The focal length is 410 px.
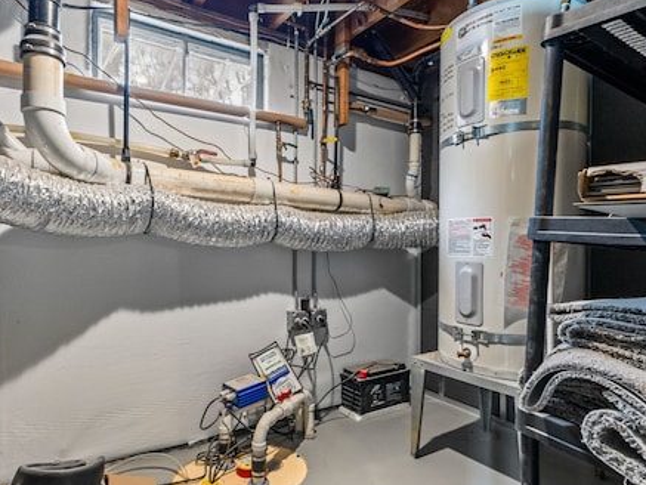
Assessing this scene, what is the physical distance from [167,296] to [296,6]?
1.70m

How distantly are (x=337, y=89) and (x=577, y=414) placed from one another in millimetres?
2425

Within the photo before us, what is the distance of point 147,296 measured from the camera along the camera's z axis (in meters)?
2.09

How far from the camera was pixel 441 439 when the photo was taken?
237cm

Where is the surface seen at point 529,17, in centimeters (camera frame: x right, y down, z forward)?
(83, -91, 173)

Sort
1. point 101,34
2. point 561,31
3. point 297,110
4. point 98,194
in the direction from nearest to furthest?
point 561,31, point 98,194, point 101,34, point 297,110

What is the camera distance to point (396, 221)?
2.61m

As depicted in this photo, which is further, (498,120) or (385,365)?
(385,365)

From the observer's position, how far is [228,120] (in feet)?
7.79

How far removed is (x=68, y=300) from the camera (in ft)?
6.17

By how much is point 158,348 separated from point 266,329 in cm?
65

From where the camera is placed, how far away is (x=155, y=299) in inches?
83.4

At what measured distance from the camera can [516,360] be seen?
5.99ft

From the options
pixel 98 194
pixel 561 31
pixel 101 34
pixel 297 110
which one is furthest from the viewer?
pixel 297 110

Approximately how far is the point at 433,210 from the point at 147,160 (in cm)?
180

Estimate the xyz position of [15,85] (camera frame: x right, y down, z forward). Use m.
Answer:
(-1.41, -0.72, 1.78)

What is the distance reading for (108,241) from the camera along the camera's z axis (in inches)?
78.0

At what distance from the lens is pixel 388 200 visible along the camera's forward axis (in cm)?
268

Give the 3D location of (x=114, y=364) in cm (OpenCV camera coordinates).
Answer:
(-106, 62, 199)

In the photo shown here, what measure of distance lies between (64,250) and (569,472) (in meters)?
2.70

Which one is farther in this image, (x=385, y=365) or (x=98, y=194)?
(x=385, y=365)

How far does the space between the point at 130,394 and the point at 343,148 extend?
2.00 m

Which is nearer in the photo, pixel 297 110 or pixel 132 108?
pixel 132 108
